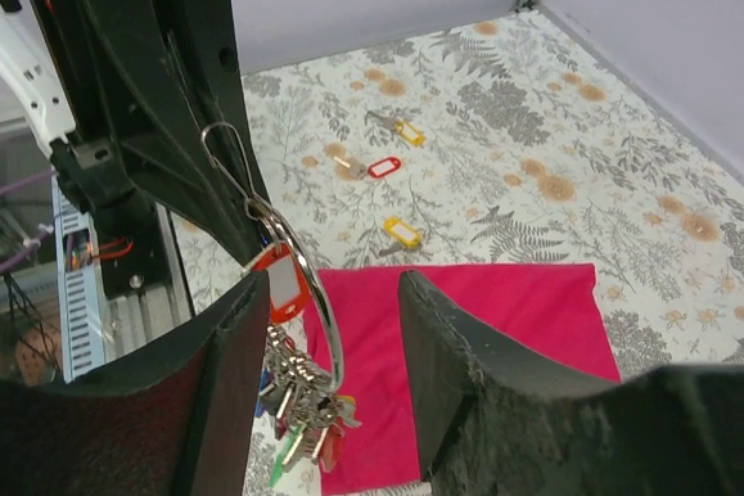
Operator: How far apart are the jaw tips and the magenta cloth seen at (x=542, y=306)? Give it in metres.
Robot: 0.428 m
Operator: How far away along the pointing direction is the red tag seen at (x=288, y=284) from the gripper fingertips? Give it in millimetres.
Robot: 32 mm
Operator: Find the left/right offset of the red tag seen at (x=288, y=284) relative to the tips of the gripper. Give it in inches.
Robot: left: 0.8 in
